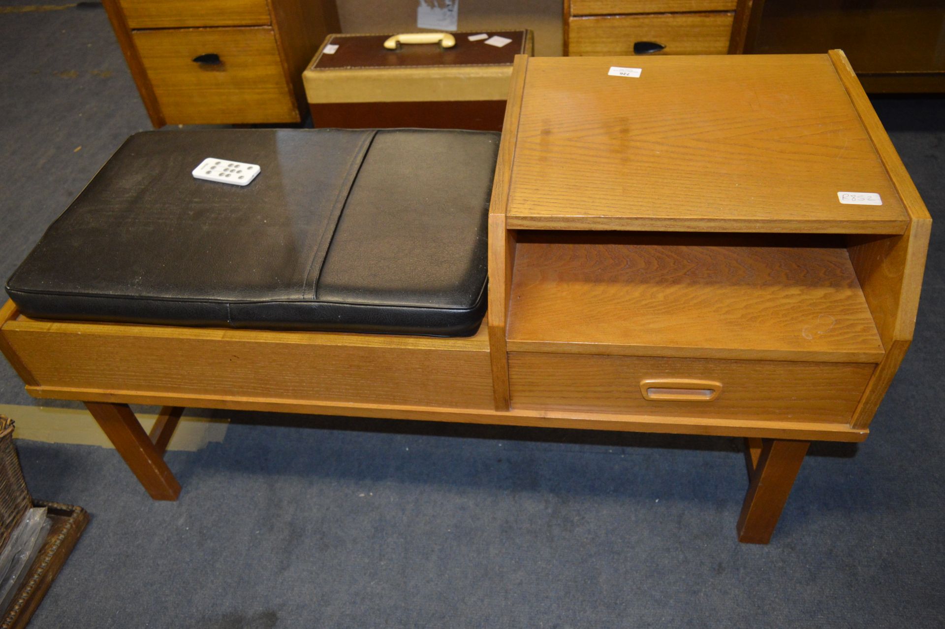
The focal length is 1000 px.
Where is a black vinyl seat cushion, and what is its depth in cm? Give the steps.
Location: (275, 236)
Edge pixels: (29, 254), (487, 216)
Size in the image = √((487 − 29)² + (254 − 216)²) = 460 px
Physical size ≈ 57.0 cm
Depth = focal length × physical size / size in the image = 1000 × 57.0 / 460 = 123.9 cm
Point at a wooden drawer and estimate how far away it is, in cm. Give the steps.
Location: (696, 394)
Edge pixels: (511, 380), (863, 391)
Size in the image = √((863 − 511)² + (391 − 380)²) = 352 px
Physical size ≈ 40.6 cm
Depth = focal length × physical size / size in the image = 1000 × 40.6 / 352 = 115.3 cm
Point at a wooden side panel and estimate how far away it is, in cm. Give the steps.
Location: (257, 362)
Edge pixels: (12, 347), (491, 381)
Size in the image = √((491 − 12)² + (381 − 347)²) = 480 px
Physical size ≈ 59.0 cm
Depth = focal length × physical size / size in the image = 1000 × 59.0 / 480 = 122.9 cm
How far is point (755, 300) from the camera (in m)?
1.164
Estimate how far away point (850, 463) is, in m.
1.471
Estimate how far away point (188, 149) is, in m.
1.403
